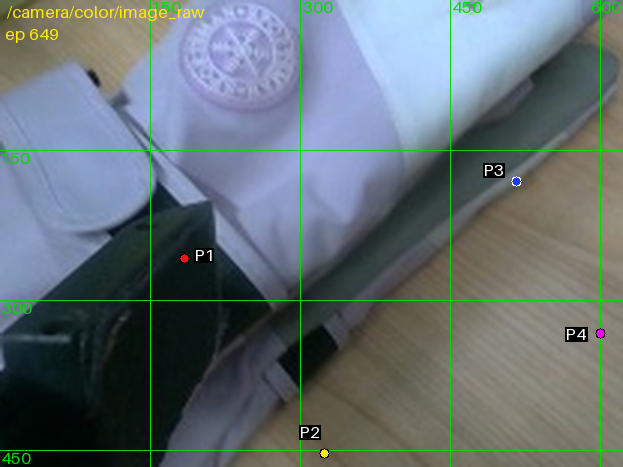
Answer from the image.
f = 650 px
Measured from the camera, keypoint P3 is twenty centimetres away.
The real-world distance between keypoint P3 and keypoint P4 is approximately five centimetres.
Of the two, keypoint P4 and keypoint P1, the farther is keypoint P4.
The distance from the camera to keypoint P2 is eighteen centimetres.
